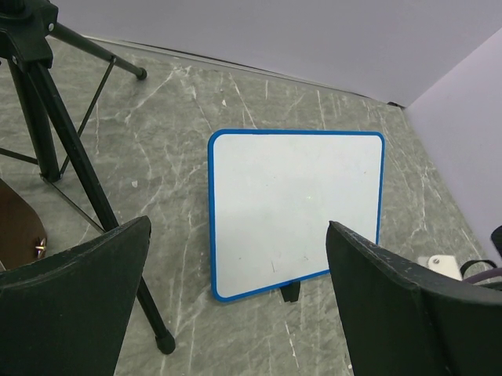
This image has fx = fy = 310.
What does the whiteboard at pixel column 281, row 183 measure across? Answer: 20.6 cm
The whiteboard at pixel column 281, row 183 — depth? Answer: 39.8 cm
